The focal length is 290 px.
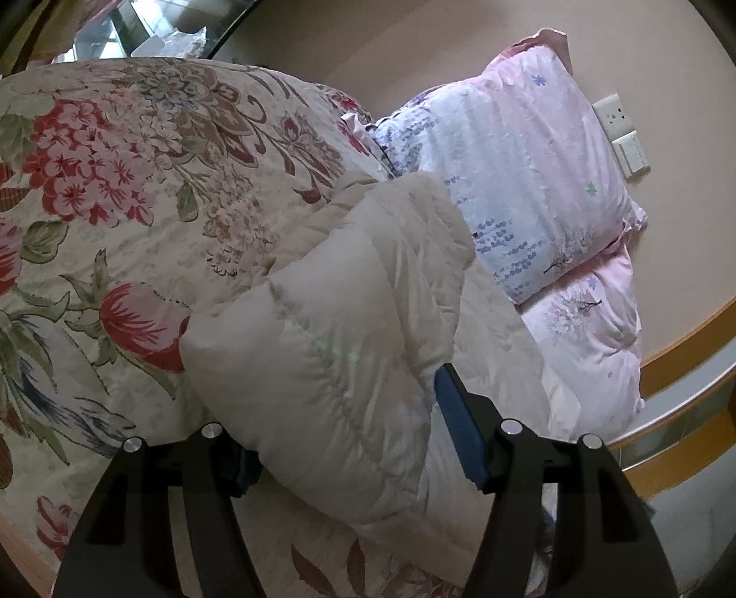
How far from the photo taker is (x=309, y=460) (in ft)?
0.254

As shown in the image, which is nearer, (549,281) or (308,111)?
(308,111)

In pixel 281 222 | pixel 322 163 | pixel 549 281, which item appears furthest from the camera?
pixel 549 281

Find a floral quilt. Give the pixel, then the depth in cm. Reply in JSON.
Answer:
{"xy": [128, 188], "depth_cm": 8.8}

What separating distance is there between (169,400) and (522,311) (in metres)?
0.549

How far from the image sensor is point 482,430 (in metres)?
0.077

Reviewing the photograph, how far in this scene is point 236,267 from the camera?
13.0 centimetres

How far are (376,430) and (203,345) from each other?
2.37 inches

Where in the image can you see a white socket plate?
(619, 131)

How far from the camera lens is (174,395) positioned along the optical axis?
0.267 feet

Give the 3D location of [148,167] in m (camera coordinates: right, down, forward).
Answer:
(-0.104, -0.062, 0.099)

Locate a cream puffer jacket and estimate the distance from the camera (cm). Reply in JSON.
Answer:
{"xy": [347, 330], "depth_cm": 9.2}

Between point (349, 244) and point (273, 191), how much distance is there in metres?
0.100

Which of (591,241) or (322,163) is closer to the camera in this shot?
(322,163)

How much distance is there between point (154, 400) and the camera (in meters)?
0.074

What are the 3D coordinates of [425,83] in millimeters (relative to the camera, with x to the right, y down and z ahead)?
(117, -431, 460)

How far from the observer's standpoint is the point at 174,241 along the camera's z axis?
103mm

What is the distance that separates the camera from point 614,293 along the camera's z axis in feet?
1.393

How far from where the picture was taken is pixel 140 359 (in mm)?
75

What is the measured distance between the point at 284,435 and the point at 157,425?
0.149 ft
